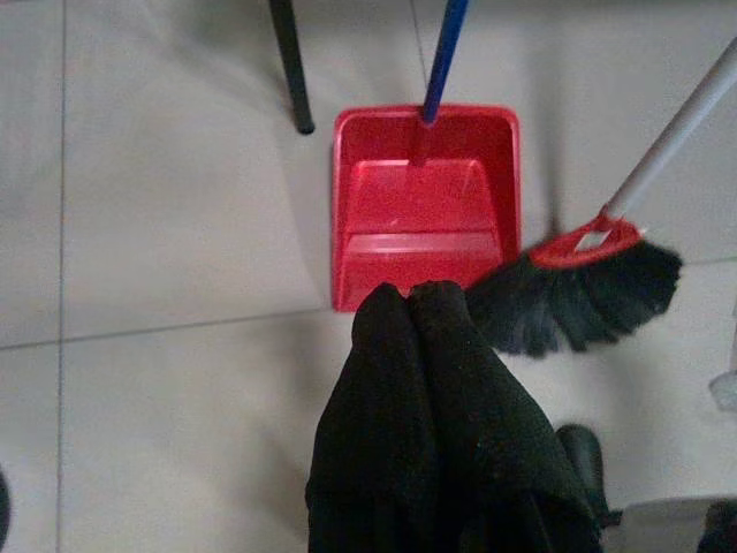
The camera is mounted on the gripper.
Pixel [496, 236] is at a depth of 24.7 inches.
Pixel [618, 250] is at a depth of 22.5 inches.
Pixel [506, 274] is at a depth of 23.3 inches.
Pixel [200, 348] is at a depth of 24.2 inches.
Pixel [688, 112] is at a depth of 15.0 inches.
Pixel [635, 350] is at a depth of 23.5 inches.
